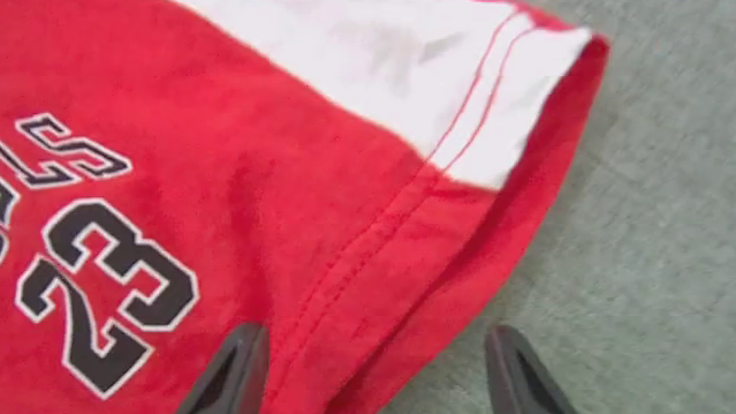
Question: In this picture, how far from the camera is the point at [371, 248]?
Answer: 12.4 centimetres.

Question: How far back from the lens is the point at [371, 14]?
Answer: 14.0 centimetres.

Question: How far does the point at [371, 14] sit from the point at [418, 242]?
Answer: 5.7 centimetres.

